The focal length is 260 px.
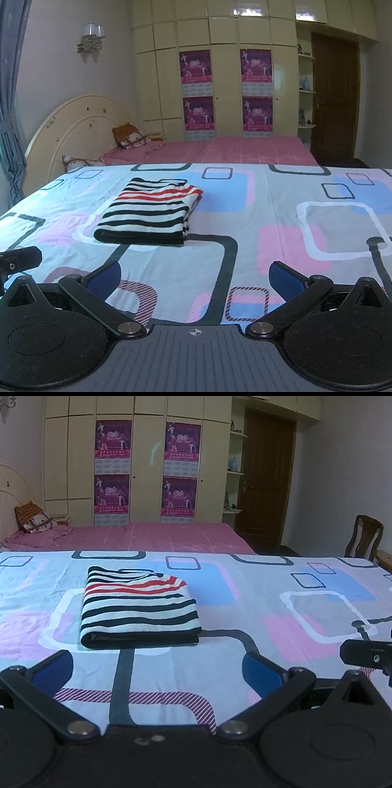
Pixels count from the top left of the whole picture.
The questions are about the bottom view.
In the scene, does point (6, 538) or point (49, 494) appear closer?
point (6, 538)

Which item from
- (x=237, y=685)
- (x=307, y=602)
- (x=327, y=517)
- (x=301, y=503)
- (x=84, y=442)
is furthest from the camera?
(x=301, y=503)

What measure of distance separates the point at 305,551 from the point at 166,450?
2177mm

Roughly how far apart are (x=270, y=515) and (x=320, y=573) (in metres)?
2.811

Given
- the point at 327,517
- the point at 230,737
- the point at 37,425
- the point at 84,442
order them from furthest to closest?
the point at 327,517, the point at 84,442, the point at 37,425, the point at 230,737

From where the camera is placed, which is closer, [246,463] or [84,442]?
[84,442]

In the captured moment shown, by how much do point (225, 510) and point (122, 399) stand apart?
5.681ft

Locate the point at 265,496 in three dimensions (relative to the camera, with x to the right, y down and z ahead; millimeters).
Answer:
(963, -1268, 3286)

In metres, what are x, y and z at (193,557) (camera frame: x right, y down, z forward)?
(-0.007, -0.116, 0.858)

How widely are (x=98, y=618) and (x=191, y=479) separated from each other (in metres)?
2.552

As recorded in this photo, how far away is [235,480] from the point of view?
3.062 meters

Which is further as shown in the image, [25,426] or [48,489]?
[48,489]

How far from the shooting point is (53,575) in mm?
625

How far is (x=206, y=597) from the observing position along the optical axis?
24.07 inches

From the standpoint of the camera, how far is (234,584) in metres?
0.693

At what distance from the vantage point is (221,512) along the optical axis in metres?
2.903

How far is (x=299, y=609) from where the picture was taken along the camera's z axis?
61.4cm

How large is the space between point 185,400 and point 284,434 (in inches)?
58.73

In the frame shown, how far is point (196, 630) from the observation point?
45.2 cm

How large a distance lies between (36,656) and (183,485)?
2.627 m

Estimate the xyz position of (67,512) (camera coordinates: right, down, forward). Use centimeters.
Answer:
(-134.9, -85.4, 245.2)

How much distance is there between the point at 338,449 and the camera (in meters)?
2.338

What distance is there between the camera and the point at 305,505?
320.5 centimetres
